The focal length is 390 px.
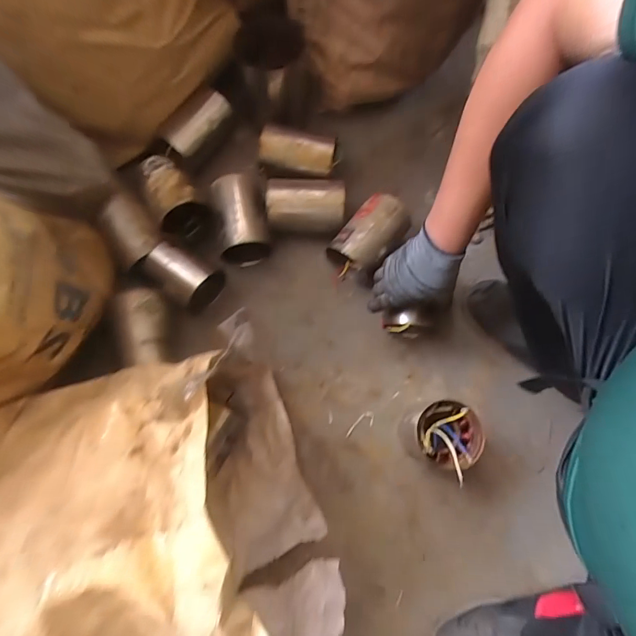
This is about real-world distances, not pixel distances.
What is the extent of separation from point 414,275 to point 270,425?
1.073ft

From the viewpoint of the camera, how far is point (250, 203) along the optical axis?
66.2 cm

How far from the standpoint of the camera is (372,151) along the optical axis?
76.9 cm

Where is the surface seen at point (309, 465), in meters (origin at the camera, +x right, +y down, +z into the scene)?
(-0.013, 0.238, 0.626)

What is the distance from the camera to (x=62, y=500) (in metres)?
0.345

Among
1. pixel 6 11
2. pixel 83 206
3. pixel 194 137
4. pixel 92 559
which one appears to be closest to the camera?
pixel 92 559

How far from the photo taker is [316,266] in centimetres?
72.7

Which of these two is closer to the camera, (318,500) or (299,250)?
(318,500)

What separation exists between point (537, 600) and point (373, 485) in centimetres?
26.6

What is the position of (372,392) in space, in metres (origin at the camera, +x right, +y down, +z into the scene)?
(0.093, 0.128, 0.668)

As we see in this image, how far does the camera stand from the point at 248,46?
0.741 meters

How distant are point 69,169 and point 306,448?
57.4 centimetres

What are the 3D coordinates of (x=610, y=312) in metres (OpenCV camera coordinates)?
(0.245, -0.005, 0.325)

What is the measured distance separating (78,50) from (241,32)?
293mm

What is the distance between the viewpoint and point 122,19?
1.789 feet

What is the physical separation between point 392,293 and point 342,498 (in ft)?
1.105

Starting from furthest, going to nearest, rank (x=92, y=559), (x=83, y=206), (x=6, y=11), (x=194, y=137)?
(x=194, y=137)
(x=83, y=206)
(x=6, y=11)
(x=92, y=559)

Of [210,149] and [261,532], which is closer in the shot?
[261,532]

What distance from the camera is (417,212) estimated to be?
76.4cm

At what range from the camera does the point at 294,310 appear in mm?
703

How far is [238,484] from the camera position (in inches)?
23.66

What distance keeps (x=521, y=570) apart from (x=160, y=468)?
0.570 metres

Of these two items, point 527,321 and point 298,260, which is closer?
point 527,321
